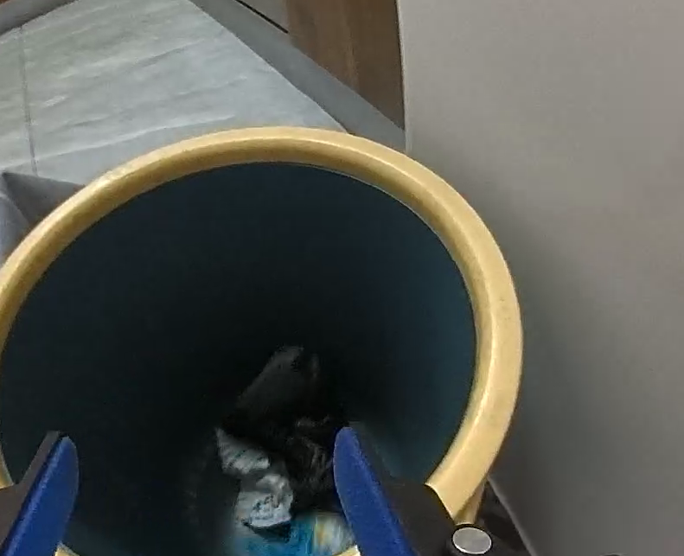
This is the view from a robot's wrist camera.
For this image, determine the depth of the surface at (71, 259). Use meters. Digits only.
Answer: 0.288
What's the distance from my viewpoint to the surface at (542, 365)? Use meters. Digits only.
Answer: 0.303
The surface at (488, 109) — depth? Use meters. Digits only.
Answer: 0.255
